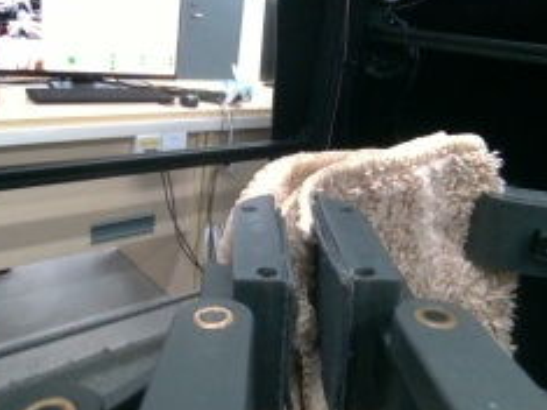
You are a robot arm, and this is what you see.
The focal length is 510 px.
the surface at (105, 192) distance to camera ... 1.44 metres
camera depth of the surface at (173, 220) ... 1.60 metres
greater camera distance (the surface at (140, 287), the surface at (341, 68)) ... the surface at (140, 287)
